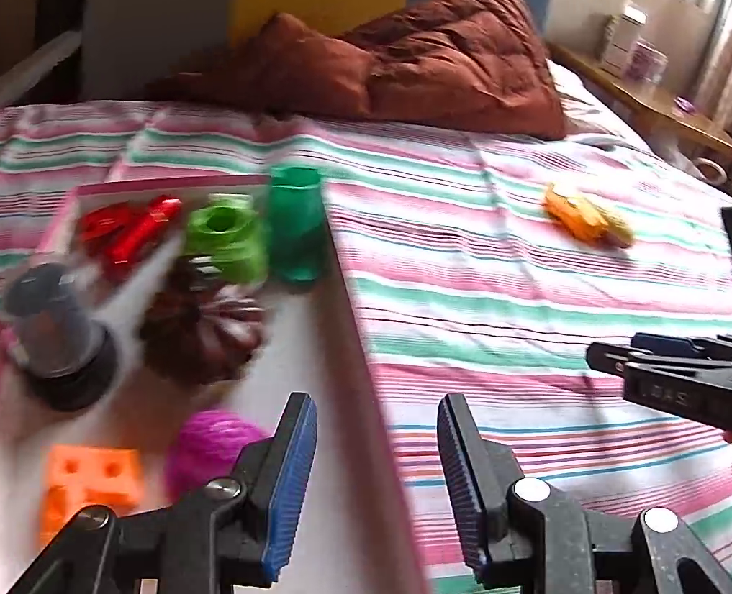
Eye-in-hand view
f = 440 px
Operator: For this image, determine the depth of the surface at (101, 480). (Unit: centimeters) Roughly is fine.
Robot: 15 centimeters.
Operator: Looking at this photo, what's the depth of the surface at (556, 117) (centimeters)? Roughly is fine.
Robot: 55 centimeters.
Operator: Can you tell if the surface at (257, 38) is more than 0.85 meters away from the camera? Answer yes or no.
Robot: No.
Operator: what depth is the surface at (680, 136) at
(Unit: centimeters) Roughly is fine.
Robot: 87 centimeters.
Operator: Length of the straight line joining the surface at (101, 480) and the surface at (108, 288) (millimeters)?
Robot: 134 millimeters.
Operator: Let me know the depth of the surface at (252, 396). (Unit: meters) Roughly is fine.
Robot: 0.21 meters.
